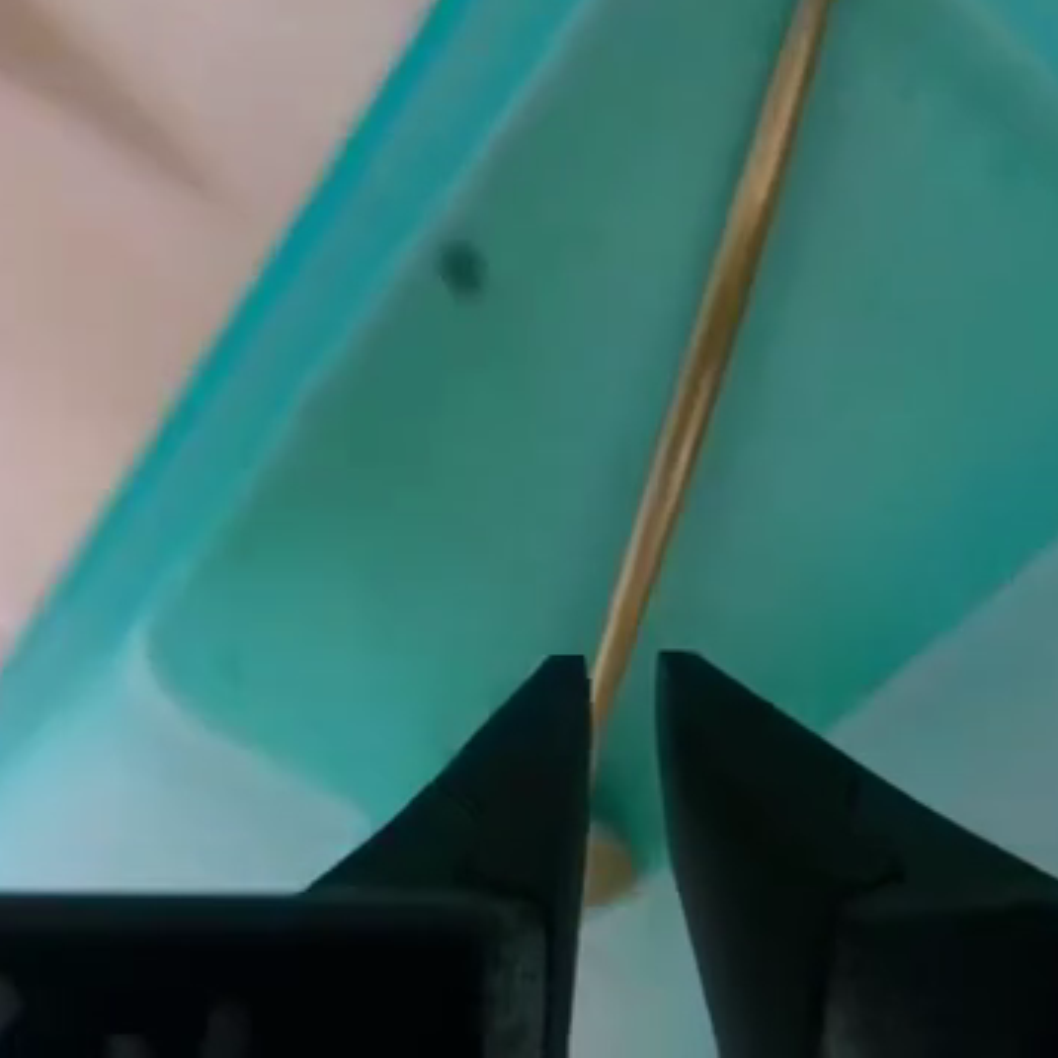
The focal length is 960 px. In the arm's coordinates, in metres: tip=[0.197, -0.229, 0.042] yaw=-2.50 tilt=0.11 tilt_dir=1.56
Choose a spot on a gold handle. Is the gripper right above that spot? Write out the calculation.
Gold handle: pixel (700, 377)
Going straight down, the gripper lands at: (627, 515)
Offset right in the picture ≈ 0.010 m
Offset up in the picture ≈ 0.024 m
Picture right, in the arm's axes = (cos(yaw), sin(yaw)) = (cos(-2.50), sin(-2.50)) = (-0.801, -0.598)
Picture up, in the arm's axes = (-sin(yaw), cos(yaw)) = (0.598, -0.801)
Move = offset right × picture right + offset up × picture up = 0.010 × (-0.801, -0.598) + 0.024 × (0.598, -0.801) = (0.006, -0.025) m
Goal = tip + move = (0.197, -0.229) + (0.006, -0.025) = (0.203, -0.254) m
Distance to move = √(0.006² + (-0.025)²) = 0.026 m
Lined up (within 0.02 m)? 0.026 ≥ 0.02, so no
